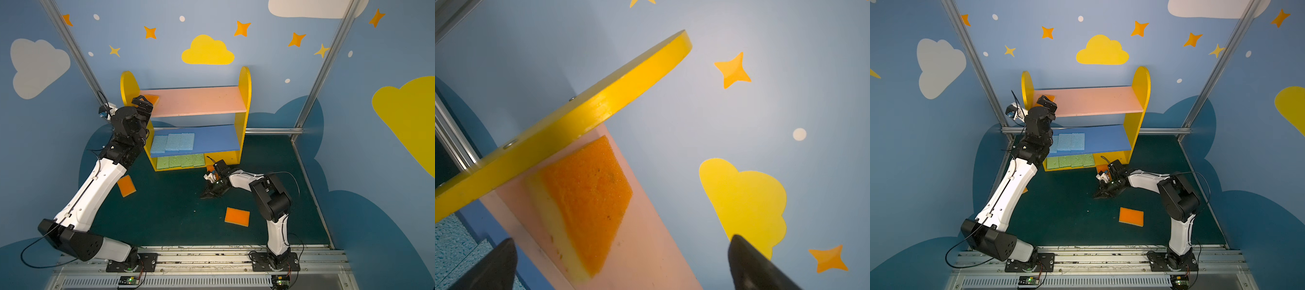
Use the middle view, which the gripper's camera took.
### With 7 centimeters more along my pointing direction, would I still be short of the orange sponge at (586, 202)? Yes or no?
no

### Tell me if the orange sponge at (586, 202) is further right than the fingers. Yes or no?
no

